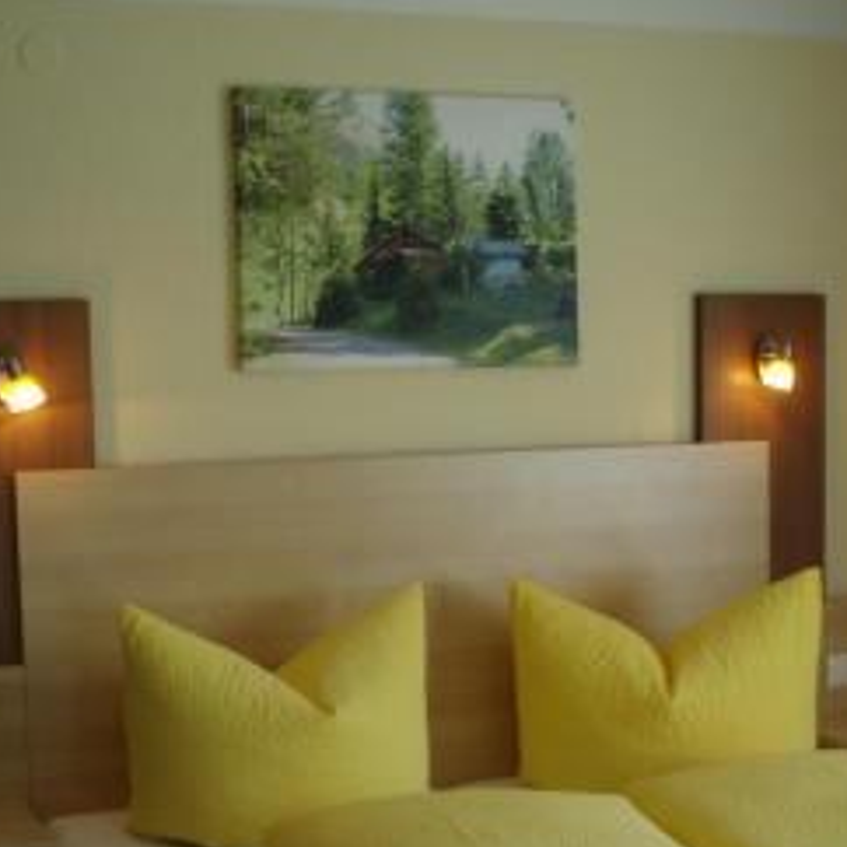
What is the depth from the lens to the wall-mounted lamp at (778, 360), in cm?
420.7
